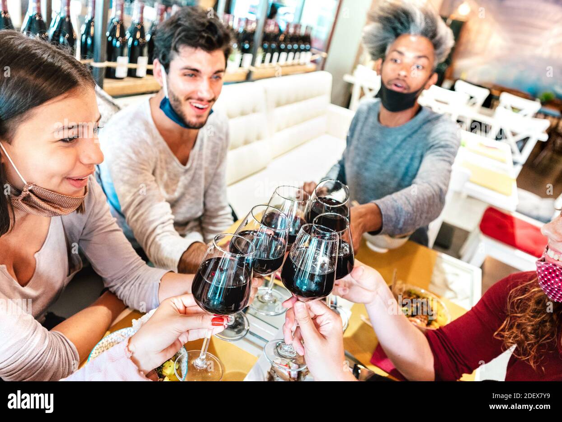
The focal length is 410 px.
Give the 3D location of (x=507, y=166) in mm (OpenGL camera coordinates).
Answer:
(1826, 359, -3275)

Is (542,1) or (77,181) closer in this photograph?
(77,181)

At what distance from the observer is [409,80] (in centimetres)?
181

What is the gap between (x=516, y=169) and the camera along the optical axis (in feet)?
14.3

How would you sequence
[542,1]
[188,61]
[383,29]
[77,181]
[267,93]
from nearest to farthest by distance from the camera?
[77,181]
[188,61]
[383,29]
[267,93]
[542,1]

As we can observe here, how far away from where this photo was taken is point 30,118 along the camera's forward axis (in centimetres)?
82

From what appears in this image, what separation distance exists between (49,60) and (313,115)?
10.3ft

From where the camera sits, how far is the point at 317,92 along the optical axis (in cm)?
388

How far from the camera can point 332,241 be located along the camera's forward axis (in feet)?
2.69

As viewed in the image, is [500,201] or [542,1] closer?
[500,201]

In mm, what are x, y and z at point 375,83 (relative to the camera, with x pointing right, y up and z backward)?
(1206, 1610, -5151)

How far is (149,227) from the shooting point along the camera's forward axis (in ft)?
4.62

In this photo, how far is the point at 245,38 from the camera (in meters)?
2.91

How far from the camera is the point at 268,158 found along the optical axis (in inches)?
121

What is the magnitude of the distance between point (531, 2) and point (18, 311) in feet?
30.6

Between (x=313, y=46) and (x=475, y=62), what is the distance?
4985 millimetres

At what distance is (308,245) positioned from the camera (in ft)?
2.70

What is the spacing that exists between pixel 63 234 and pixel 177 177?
0.68 metres

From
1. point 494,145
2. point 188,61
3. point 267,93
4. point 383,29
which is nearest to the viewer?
point 188,61

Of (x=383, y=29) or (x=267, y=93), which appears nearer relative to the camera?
(x=383, y=29)

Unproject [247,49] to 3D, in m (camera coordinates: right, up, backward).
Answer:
(-0.24, 1.17, -2.94)

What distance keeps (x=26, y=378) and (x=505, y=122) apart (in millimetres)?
5707

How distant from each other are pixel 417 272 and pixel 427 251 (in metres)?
0.19
